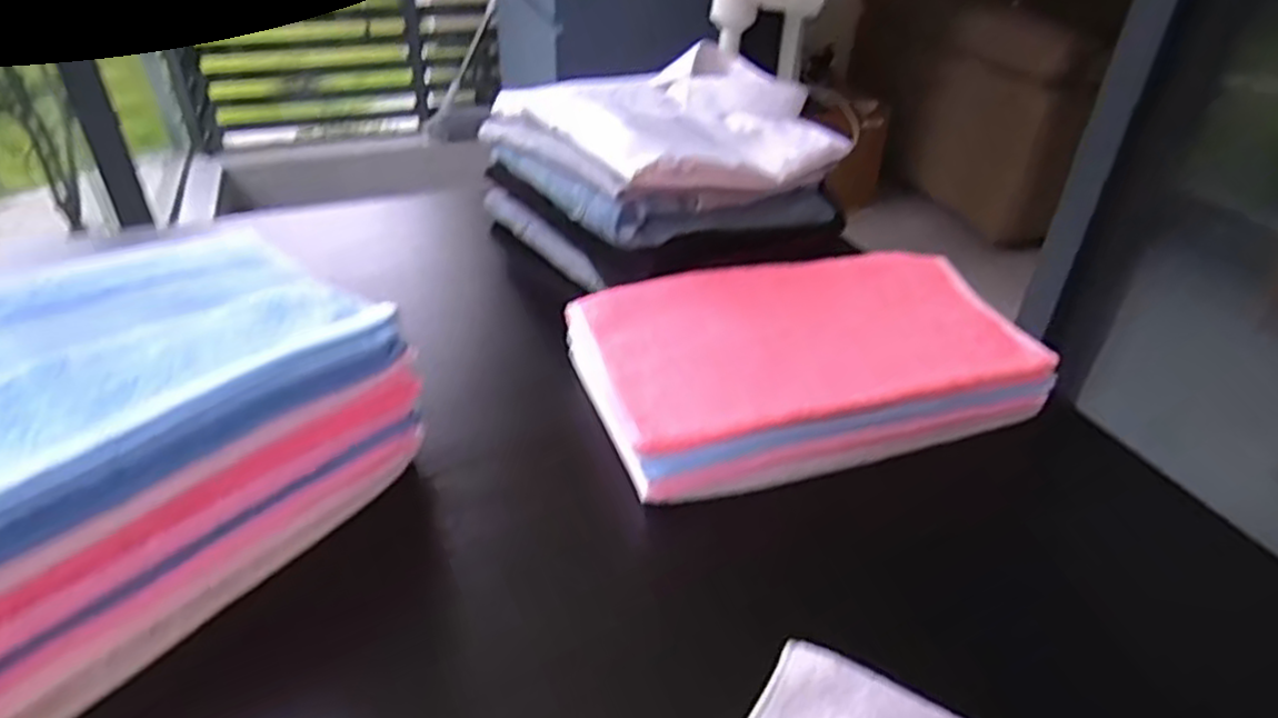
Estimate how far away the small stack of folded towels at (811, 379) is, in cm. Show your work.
Endpoints: (606, 433), (1046, 346)
Actual size ≈ 34.8 cm
Size in the image = √((1046 - 606)² + (433 - 346)²) = 449 px
Focal length ≈ 790 px
Distance from the camera = focal length × actual size / size in the image = 790 × 34.8 / 449 = 61.2 cm
